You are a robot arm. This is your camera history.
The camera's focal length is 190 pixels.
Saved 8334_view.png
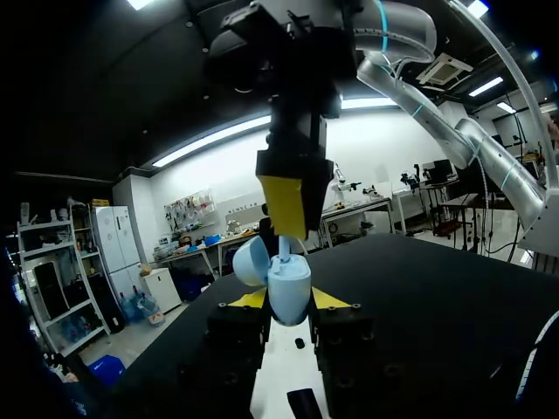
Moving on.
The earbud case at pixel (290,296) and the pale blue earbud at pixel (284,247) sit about 0.03 meters from each other.
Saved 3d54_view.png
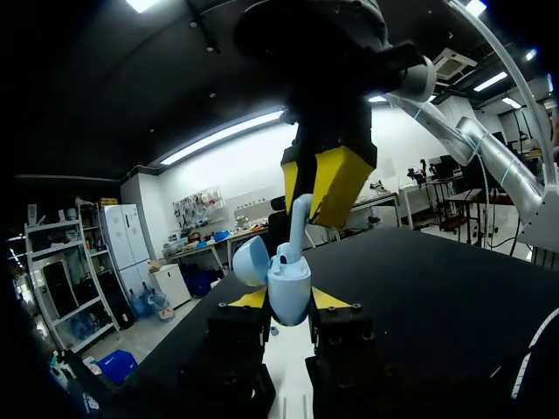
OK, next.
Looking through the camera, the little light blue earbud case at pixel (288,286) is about 0.09 meters away.
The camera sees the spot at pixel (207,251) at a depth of 3.04 meters.
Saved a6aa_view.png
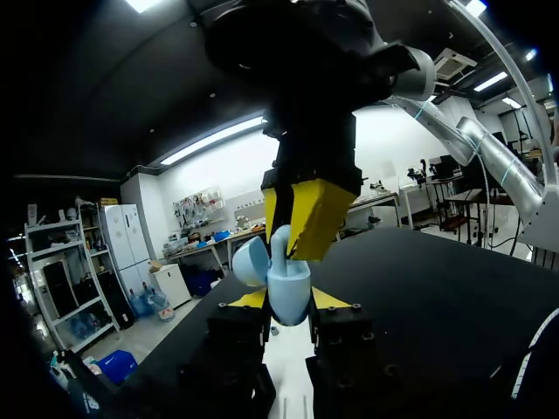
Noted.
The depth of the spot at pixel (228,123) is 2.73 meters.
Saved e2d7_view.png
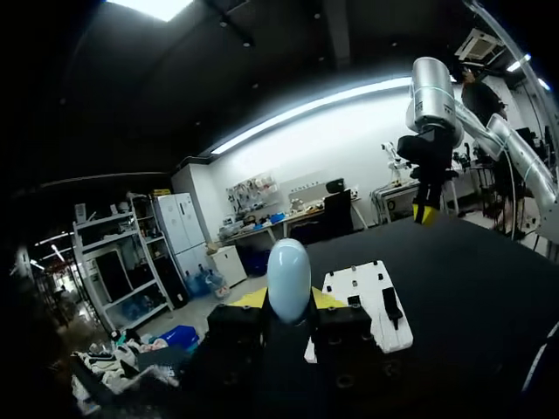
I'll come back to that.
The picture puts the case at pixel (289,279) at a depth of 0.09 meters.
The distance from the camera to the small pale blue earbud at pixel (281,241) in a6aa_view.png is 0.09 meters.
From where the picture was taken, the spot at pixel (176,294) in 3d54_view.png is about 2.17 meters away.
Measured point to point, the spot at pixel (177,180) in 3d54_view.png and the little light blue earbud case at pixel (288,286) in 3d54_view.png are 4.08 meters apart.
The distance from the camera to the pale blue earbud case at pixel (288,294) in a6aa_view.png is 0.09 meters.
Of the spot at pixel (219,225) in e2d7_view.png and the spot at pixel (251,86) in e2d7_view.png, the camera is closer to the spot at pixel (251,86) in e2d7_view.png.
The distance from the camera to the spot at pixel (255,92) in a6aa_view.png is 2.59 meters.
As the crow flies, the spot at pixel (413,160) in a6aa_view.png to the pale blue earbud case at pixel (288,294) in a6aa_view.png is 3.91 meters.
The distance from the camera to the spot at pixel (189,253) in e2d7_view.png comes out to 2.95 meters.
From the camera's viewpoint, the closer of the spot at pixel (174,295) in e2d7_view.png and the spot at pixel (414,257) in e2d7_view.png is the spot at pixel (414,257) in e2d7_view.png.
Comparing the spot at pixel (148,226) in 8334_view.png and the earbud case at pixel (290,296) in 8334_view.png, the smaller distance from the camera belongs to the earbud case at pixel (290,296) in 8334_view.png.
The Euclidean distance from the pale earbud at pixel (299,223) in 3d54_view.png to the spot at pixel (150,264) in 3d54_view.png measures 2.93 meters.
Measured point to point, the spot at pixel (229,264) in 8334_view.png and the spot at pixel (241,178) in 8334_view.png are 1.51 meters apart.
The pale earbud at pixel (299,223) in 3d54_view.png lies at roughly 0.09 meters from the camera.
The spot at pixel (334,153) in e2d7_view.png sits 3.10 meters from the camera.
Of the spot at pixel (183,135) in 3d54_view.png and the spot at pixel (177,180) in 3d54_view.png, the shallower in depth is the spot at pixel (183,135) in 3d54_view.png.
